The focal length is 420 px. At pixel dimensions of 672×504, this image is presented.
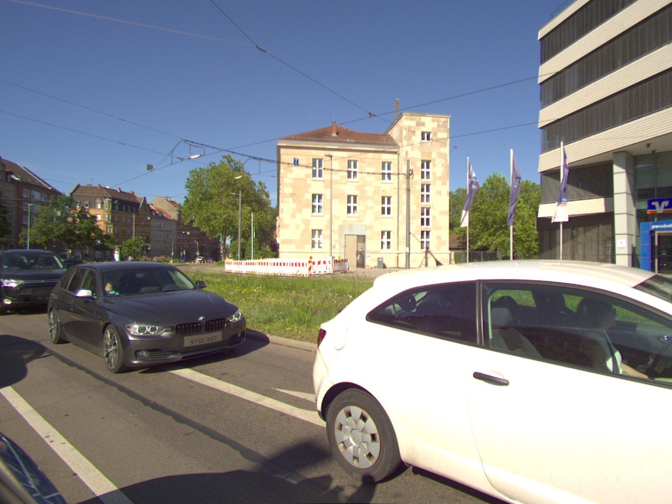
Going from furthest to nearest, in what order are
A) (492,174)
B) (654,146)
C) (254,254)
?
1. (492,174)
2. (254,254)
3. (654,146)

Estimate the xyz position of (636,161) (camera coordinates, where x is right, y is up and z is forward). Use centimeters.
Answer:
(2127, 620, 2892)

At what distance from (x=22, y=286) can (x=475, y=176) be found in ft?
70.4

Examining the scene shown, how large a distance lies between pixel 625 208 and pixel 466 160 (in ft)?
40.9

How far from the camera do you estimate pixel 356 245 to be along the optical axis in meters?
43.1

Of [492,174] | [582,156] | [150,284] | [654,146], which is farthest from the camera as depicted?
[492,174]

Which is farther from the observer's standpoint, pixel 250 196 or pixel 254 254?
pixel 250 196

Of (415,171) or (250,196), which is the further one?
(250,196)

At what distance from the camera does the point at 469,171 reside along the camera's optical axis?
24281mm

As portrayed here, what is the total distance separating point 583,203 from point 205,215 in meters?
48.0

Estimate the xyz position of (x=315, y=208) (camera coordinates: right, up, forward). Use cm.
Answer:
(-208, 433, 4272)

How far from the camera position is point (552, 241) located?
3701 centimetres

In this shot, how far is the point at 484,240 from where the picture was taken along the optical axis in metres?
64.0

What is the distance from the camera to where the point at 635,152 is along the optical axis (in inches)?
1097

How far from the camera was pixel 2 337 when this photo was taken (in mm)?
8215

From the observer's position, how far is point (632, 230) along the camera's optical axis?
93.8ft

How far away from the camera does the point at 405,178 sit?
42.0 metres

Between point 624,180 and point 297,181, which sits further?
point 297,181

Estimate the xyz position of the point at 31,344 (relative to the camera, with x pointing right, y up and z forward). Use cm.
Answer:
(-526, -156, 744)

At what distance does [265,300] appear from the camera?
36.4 feet

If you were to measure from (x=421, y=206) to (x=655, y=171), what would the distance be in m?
19.5

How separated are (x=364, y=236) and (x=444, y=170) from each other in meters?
10.6

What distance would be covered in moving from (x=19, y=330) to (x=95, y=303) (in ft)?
14.7
